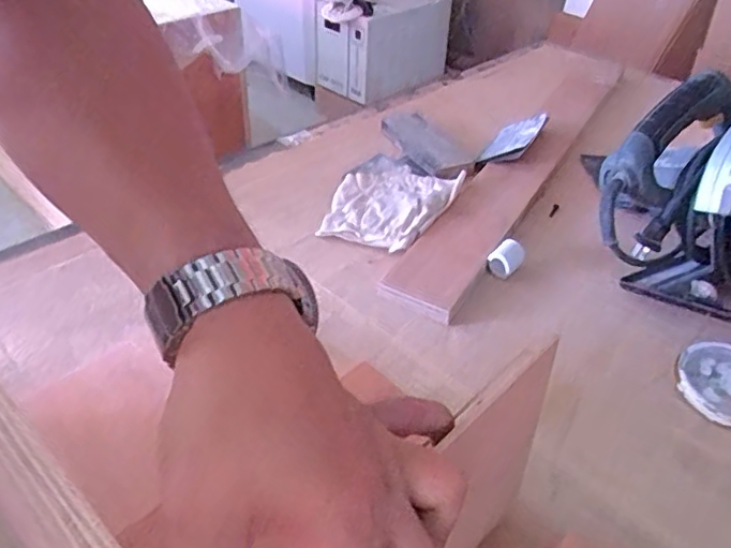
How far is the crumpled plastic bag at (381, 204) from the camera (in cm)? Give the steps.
Opposite edges: (316, 235), (466, 173)
True size ~ 19.3 cm
Apparent size = sqrt((466 - 316)**2 + (235 - 173)**2) = 162 px
Focal length ~ 640 px
Depth = focal length * true size / apparent size = 640 * 19.3 / 162 = 76.2 cm
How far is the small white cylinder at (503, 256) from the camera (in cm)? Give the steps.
Opposite edges: (491, 274), (521, 244)
True size ~ 4.4 cm
Apparent size = sqrt((521 - 491)**2 + (274 - 244)**2) = 42 px
Depth = focal length * true size / apparent size = 640 * 4.4 / 42 = 67.0 cm
